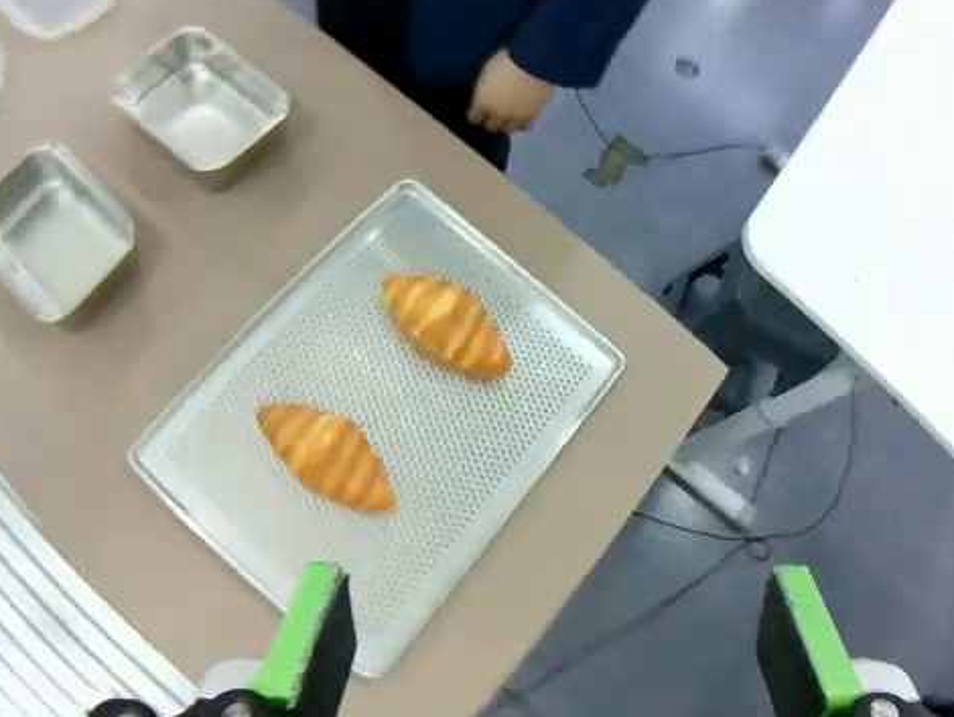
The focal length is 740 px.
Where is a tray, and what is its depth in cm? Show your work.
Position in the image: (465, 447)
Edge pixels: (259, 317), (502, 523)
Size in pixels = sqrt((502 - 259)^2 + (523 - 317)^2) = 319 px
Real size: about 30.5 cm
Distance = focal length * real size / size in pixels = 740 * 30.5 / 319 = 70.8 cm
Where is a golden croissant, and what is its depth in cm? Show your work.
Position in the image: (325, 449)
Edge pixels: (289, 405), (375, 510)
Size in pixels = sqrt((375 - 289)^2 + (510 - 405)^2) = 136 px
Real size: about 12.0 cm
Distance = focal length * real size / size in pixels = 740 * 12.0 / 136 = 65.3 cm
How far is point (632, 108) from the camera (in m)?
2.02
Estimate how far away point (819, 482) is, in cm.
180.9
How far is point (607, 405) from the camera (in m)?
0.75
